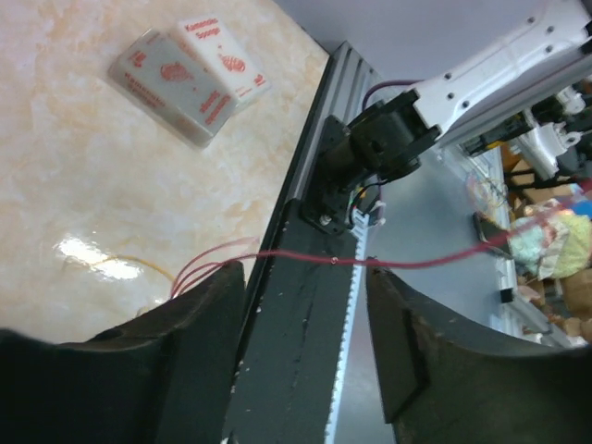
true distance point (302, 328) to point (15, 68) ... 0.351 metres.
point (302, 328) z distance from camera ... 0.387 metres.
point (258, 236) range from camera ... 0.398 metres.
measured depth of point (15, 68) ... 0.295 metres.
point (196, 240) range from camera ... 0.348 metres.
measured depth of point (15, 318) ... 0.243 metres.
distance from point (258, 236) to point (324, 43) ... 0.449 metres.
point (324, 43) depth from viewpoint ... 0.668 metres.
